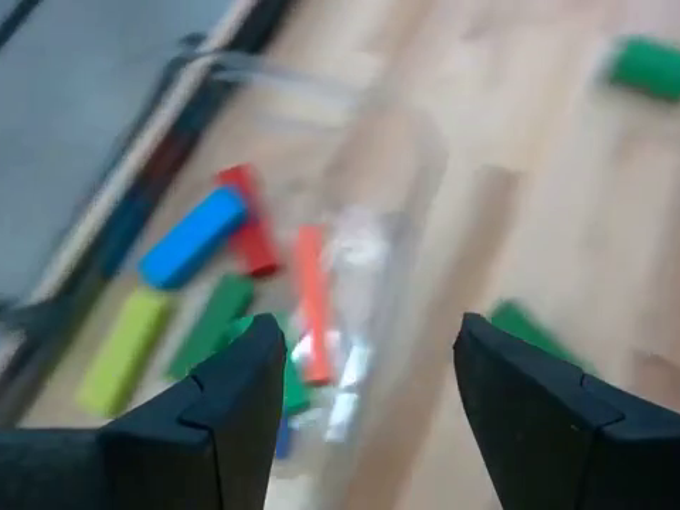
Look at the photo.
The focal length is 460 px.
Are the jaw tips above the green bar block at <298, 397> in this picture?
yes

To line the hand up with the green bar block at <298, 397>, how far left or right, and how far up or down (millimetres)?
27 millimetres left / 109 millimetres down

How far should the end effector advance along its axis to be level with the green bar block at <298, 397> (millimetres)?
approx. 125 millimetres

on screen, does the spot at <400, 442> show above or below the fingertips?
below

